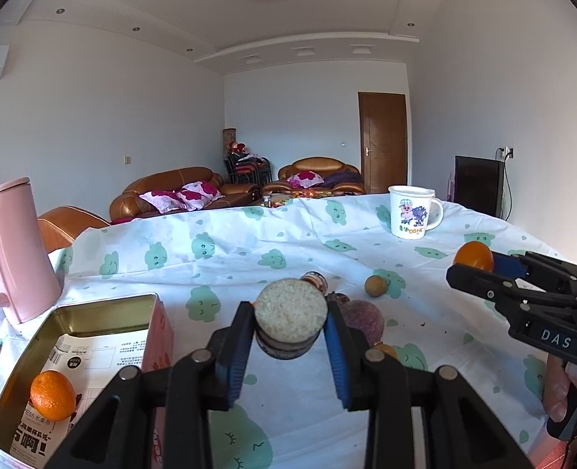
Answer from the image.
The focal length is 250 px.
Camera-to-white cartoon mug at pixel (411,217) range, in centimetres? Answer in a sentence. The white cartoon mug at pixel (411,217) sits about 44.4 cm away.
Which is farther out, the purple passion fruit at pixel (364,317) or pixel (253,77)? Answer in a sentence. Pixel (253,77) is deeper.
Depth reading at the small brown fruit at pixel (375,285), in centimetres? Answer in a sentence. It's 27.7 cm away.
whether pixel (220,93) is farther from the viewer than the open pink tin at pixel (104,313)
(Y/N) Y.
Pick the farther one: pixel (414,286) or pixel (130,238). Tell me briefly. Looks like pixel (130,238).
Guess how far pixel (150,330) is from the lens. Give it in centimetres. Answer in a sentence. I'd say 16.3 cm.
